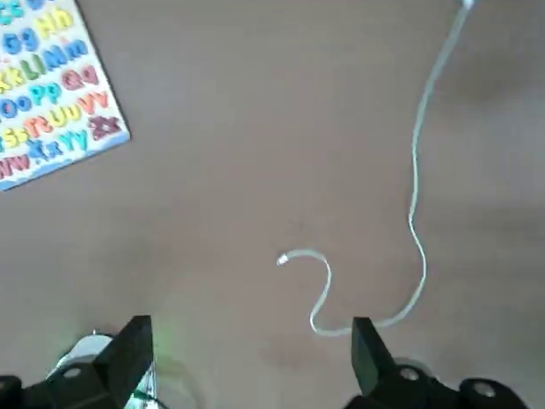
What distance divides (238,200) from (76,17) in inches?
16.14

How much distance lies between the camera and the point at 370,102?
55.2 cm

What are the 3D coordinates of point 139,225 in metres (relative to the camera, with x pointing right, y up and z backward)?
(-0.249, -0.040, -0.636)

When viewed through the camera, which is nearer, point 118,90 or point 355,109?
point 355,109

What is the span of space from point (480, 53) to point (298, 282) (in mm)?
473

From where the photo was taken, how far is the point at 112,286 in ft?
2.186

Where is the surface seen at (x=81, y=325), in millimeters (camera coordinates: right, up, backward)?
(-394, -250, -692)

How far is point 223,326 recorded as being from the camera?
657 millimetres

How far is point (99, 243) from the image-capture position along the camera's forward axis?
0.652m

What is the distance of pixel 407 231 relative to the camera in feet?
1.915

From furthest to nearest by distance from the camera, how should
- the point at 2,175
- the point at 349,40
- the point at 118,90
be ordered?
the point at 2,175
the point at 118,90
the point at 349,40

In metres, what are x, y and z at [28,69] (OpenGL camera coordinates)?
(-0.428, 0.238, -0.598)

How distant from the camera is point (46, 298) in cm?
68.9

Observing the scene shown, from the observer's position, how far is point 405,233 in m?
0.585

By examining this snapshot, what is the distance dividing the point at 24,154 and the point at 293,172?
0.500 m

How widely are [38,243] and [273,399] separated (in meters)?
0.563

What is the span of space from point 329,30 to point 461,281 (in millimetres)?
477

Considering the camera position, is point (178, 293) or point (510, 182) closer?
point (510, 182)

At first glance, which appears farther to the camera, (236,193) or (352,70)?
(236,193)

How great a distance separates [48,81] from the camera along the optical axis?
0.598 metres

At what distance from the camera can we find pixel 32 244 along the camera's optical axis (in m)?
0.669

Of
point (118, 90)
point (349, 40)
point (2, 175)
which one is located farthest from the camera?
point (2, 175)

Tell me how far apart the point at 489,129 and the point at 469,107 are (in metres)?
0.047
